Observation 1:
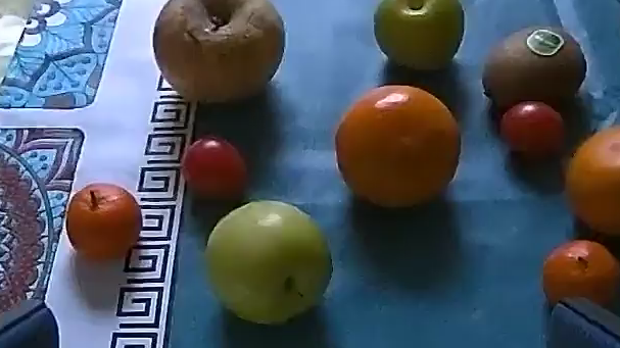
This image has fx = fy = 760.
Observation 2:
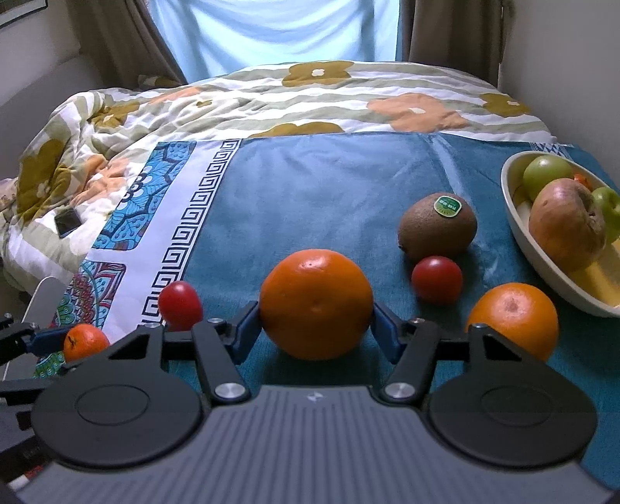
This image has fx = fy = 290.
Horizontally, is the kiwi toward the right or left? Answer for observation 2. Right
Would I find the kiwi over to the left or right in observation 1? Right
